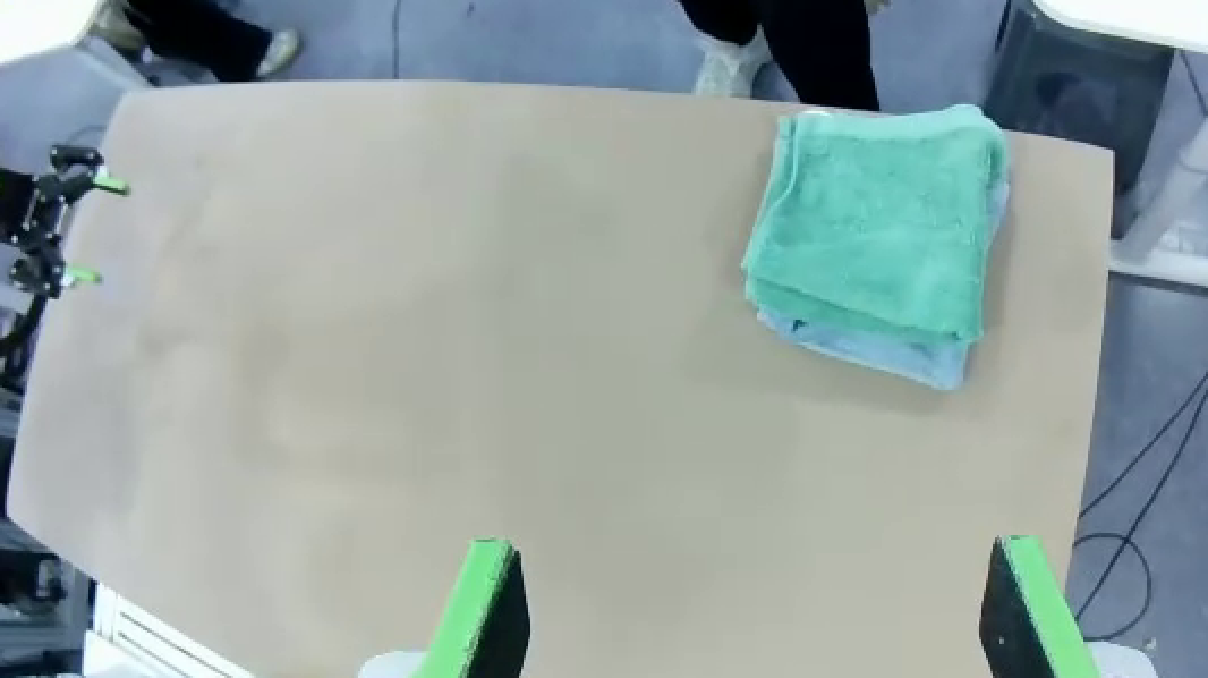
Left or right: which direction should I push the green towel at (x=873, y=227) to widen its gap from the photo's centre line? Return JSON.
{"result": "right"}
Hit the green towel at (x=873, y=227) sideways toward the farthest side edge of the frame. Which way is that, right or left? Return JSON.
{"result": "left"}
